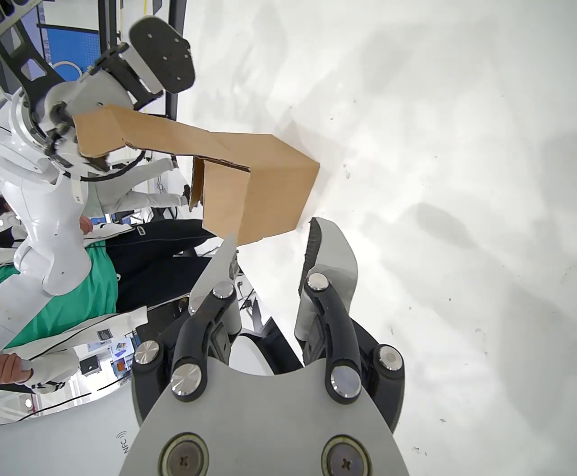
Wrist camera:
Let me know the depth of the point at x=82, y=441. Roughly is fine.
0.27 metres
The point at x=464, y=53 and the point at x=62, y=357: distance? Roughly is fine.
1.04 metres
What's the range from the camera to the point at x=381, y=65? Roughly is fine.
0.14 metres
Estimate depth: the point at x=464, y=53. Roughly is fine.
0.10 metres
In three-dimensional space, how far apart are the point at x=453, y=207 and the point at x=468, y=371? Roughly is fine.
0.12 metres
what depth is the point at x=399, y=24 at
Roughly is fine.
0.12 metres
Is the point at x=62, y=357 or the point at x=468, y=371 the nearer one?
the point at x=468, y=371
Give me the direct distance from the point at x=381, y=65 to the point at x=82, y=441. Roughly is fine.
0.52 metres
